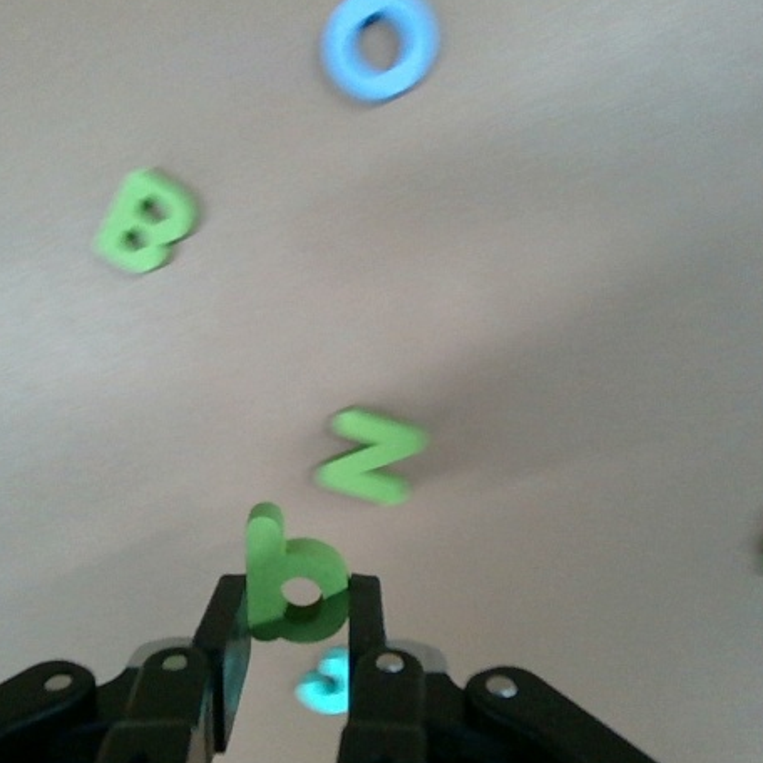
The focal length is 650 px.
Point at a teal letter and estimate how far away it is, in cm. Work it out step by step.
Pixel: (325, 680)
Edges: (322, 658), (322, 713)
Apparent size = 713 - 658 = 55 px
Physical size ≈ 2.1 cm
Distance = focal length · physical size / apparent size = 650 · 2.1 / 55 = 24.8 cm
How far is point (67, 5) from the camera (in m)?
0.21
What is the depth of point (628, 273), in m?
0.23
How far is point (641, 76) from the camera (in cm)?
21.1
